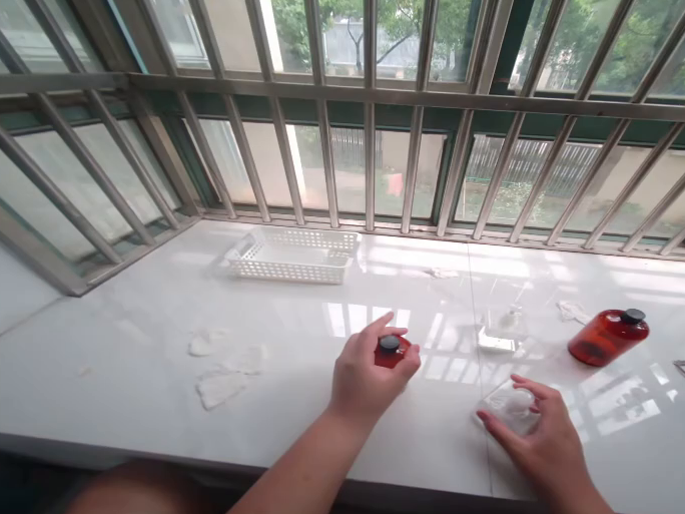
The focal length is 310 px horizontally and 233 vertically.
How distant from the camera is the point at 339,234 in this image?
30.34 inches

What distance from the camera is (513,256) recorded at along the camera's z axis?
741 millimetres

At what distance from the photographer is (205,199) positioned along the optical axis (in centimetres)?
102.0

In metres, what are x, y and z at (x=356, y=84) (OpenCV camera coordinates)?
(0.033, -0.437, 0.616)

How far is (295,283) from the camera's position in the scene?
2.379 feet

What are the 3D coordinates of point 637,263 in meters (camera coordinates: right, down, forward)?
(0.787, 0.022, 0.700)

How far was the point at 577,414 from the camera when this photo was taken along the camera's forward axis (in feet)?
3.759

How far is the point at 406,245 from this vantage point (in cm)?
83.7

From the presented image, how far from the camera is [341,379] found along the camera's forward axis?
363 millimetres

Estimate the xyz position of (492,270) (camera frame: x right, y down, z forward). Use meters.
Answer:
(0.363, 0.043, 0.694)

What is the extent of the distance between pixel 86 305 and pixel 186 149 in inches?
21.28

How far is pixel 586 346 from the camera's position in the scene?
473 mm

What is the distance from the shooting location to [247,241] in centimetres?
77.2
